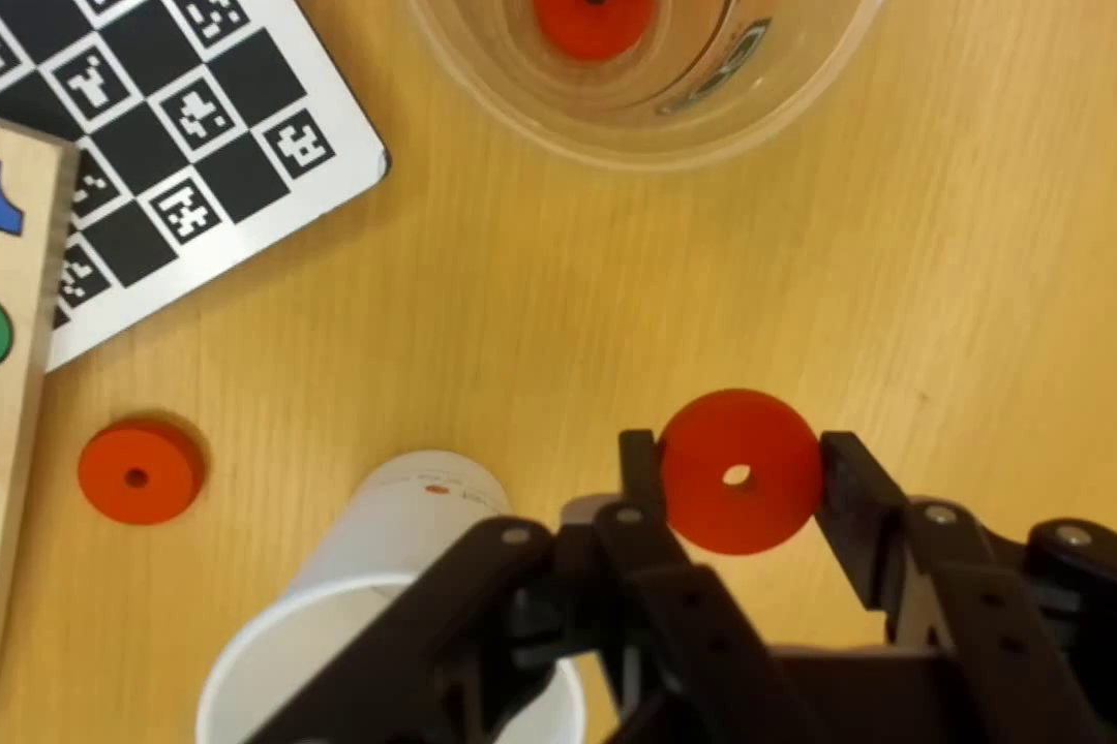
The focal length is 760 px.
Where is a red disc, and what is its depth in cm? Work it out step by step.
Pixel: (740, 451)
Endpoints: (730, 389), (752, 553)
Apparent size = √((752 − 730)² + (553 − 389)²) = 165 px
Actual size ≈ 3.7 cm
Distance from the camera = focal length × actual size ÷ apparent size = 760 × 3.7 ÷ 165 = 17.0 cm
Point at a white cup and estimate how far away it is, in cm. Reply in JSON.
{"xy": [431, 492], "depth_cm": 23.0}
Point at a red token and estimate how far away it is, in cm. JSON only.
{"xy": [142, 463], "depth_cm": 25.0}
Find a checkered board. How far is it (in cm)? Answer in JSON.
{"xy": [192, 91], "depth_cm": 21.3}
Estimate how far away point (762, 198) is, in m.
0.26
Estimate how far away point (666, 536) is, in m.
0.12
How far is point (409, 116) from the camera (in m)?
0.24
